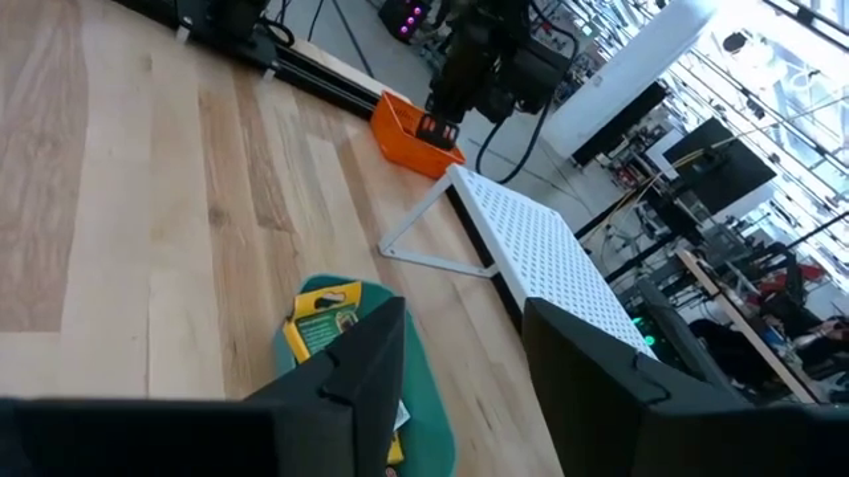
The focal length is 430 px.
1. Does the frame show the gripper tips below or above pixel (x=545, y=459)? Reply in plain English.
The gripper tips appear above pixel (x=545, y=459) in the frame.
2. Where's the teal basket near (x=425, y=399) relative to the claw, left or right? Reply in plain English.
Going by the photo, left.
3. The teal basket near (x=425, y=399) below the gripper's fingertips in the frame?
Yes.
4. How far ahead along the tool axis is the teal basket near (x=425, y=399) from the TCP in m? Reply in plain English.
Close to 0.169 m.
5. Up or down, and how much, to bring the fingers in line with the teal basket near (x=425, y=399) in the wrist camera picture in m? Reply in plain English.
Go 0.172 m down.
